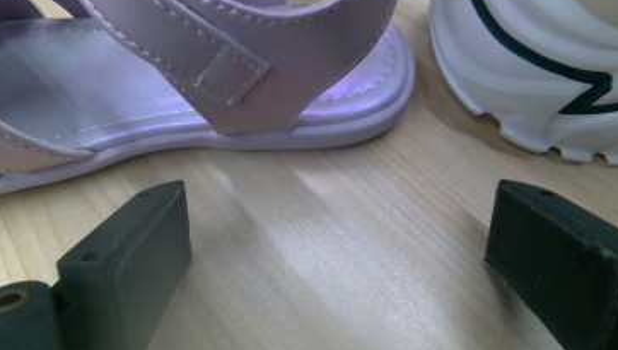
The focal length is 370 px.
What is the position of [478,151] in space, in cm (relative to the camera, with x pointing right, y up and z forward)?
(5.2, 0.7, 11.4)

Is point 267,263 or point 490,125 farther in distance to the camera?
point 490,125

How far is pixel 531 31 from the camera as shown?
0.315 feet

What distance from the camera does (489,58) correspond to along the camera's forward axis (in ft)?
0.348

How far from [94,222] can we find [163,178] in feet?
0.073

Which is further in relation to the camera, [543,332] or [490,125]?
[490,125]

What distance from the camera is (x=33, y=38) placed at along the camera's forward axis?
0.125m

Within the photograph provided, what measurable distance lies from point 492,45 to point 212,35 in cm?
7.7

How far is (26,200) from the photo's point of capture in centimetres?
10.8

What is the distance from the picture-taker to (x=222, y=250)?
10.0 cm

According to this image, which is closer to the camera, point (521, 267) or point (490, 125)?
point (521, 267)

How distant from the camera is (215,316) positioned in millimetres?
92

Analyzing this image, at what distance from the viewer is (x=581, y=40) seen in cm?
9.2

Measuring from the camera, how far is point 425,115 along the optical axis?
12.1cm

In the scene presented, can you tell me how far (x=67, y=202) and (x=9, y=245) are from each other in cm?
1.8

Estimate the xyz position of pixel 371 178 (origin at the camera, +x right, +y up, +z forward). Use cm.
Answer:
(1.8, -0.1, 11.0)

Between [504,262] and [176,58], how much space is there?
0.274ft

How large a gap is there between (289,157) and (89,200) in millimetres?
60

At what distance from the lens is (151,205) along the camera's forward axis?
0.250ft

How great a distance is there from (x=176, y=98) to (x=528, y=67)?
102 millimetres

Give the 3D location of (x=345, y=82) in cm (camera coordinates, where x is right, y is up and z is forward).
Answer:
(1.2, 2.9, 11.8)
